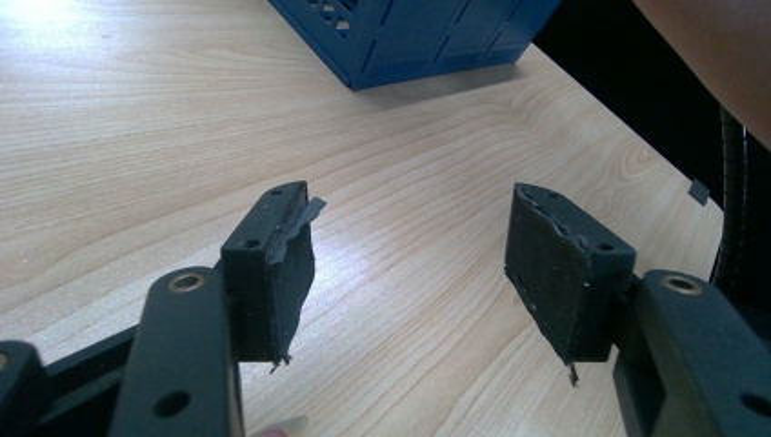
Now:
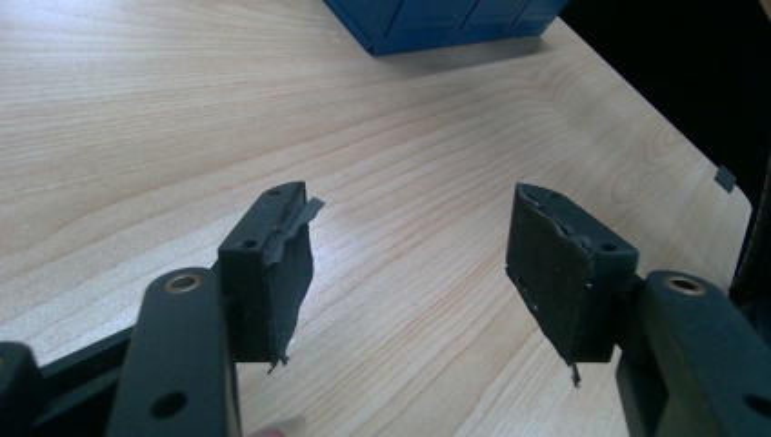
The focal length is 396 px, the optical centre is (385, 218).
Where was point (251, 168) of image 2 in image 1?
[235, 200]
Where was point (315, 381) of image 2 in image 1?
[293, 397]
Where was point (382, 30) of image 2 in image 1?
[359, 65]
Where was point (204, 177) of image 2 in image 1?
[190, 210]
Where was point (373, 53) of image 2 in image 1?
[352, 88]
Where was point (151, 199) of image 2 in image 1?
[141, 232]
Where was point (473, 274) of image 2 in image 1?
[447, 292]
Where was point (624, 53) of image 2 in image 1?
[599, 75]
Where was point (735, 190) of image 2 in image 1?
[709, 202]
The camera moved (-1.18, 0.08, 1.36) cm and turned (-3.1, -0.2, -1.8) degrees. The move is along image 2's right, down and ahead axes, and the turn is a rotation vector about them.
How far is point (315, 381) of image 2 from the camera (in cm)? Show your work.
In image 1: (293, 397)
Lens distortion: small
Without the rotation = (293, 397) rotated by (3.1, 0.2, 1.8) degrees = (291, 369)
Disparity in x = 291 − 315 = -24 px
Pixels from centre = 291 − 385 = -94 px
Depth = (focal length × move right − pixels from centre × move ahead) ÷ disparity = (396 × (-1.18) − (-94) × 1.36) ÷ (-24) = (-467.28 − (-127.84)) ÷ (-24) = -339.44 ÷ (-24) = 14.1 cm
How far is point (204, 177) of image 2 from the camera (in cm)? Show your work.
In image 1: (190, 210)
Lens distortion: small
Without the rotation = (190, 210) rotated by (3.1, 0.2, 1.8) degrees = (192, 182)
Disparity in x = 192 − 204 = -12 px
Pixels from centre = 192 − 385 = -193 px
Depth = (focal length × move right − pixels from centre × move ahead) ÷ disparity = (396 × (-1.18) − (-193) × 1.36) ÷ (-12) = (-467.28 − (-262.48)) ÷ (-12) = -204.8 ÷ (-12) = 17.1 cm
